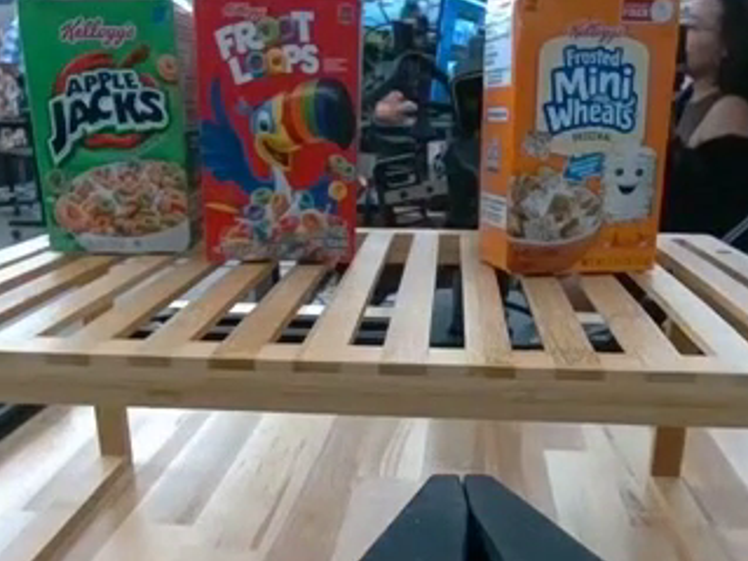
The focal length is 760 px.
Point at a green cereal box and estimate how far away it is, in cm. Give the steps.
Pixel: (109, 48)
Edges: (30, 123), (192, 120)
Size in the image = sqrt((192 - 30)**2 + (123 - 120)**2) = 162 px
Real size ~ 7.9 cm
Depth = focal length * real size / size in the image = 760 * 7.9 / 162 = 37.1 cm
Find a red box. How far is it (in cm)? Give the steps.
Pixel: (277, 24)
Edges: (202, 119), (357, 119)
Size in the image = 357 - 202 = 155 px
Real size ~ 7.3 cm
Depth = focal length * real size / size in the image = 760 * 7.3 / 155 = 35.8 cm
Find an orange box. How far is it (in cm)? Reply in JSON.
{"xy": [578, 59], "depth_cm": 31.9}
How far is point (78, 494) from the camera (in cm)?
50.9
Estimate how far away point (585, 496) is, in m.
0.51
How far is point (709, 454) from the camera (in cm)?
56.2
